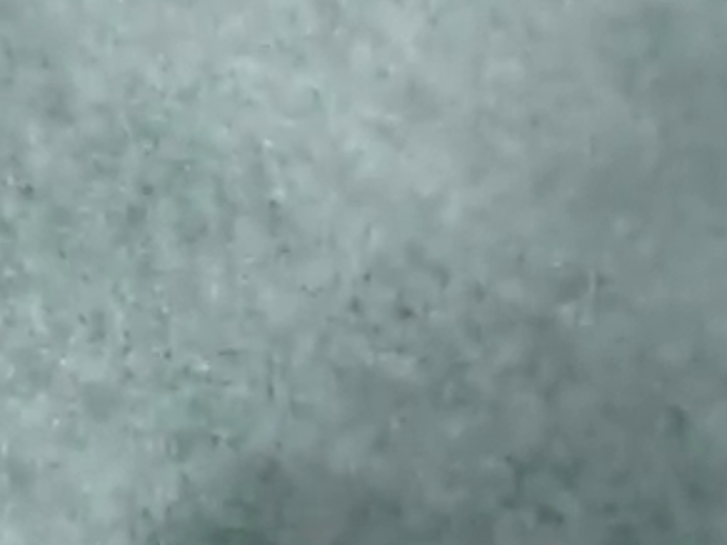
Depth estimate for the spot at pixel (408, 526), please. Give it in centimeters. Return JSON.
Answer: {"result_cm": 15.3}
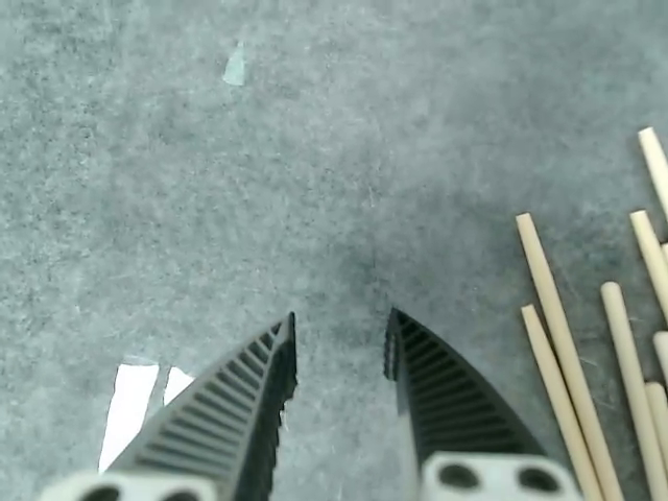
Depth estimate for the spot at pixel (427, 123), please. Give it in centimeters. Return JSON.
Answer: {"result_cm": 16.6}
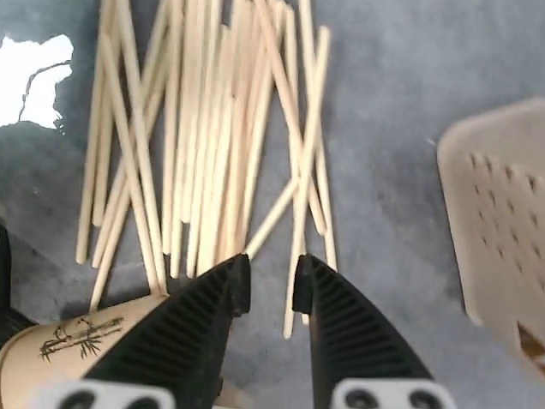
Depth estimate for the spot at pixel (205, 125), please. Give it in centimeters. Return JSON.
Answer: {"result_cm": 22.2}
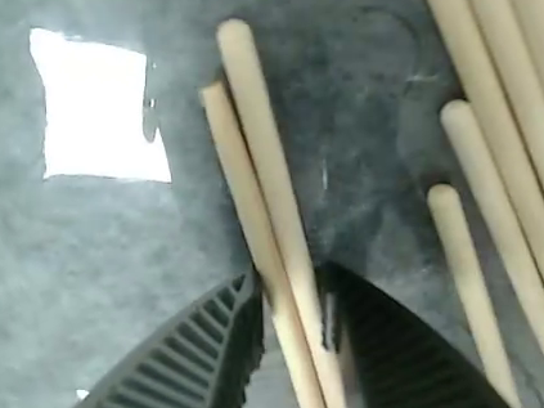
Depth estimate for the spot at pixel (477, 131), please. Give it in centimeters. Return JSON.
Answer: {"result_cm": 9.6}
